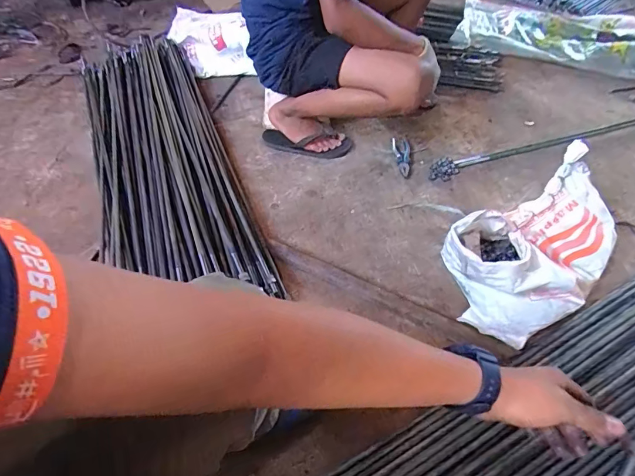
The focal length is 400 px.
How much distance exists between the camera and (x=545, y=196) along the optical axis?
0.909 meters

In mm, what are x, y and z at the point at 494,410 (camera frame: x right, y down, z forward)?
(154, 150, 347)

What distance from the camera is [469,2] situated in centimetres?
192.7

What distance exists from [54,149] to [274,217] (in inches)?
29.33

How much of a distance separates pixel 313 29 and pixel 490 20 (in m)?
1.185

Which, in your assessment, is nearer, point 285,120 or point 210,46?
point 285,120

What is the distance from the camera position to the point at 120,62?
4.625ft

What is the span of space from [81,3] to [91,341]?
2305mm

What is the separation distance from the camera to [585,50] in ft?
5.434

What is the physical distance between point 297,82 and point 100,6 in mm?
1308

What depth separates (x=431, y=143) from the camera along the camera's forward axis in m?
1.272

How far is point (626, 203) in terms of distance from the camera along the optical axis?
1157 mm

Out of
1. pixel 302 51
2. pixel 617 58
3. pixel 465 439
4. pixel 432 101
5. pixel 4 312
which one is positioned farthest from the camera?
pixel 617 58

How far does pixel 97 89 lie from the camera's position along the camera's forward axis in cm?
143.7

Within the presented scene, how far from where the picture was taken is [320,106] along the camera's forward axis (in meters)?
1.099

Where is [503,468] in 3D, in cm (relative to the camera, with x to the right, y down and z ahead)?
(30.8, 38.2, 66.4)

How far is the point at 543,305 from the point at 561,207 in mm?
244

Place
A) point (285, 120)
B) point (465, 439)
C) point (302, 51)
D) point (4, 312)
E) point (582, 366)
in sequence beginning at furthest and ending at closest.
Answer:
point (285, 120) > point (302, 51) > point (582, 366) > point (465, 439) > point (4, 312)

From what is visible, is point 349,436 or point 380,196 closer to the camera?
point 349,436

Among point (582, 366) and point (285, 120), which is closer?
point (582, 366)

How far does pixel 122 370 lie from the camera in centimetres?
21.7

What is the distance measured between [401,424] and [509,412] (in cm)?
41.1

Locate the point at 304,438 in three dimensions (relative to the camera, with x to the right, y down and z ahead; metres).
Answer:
(-0.023, 0.352, 0.701)
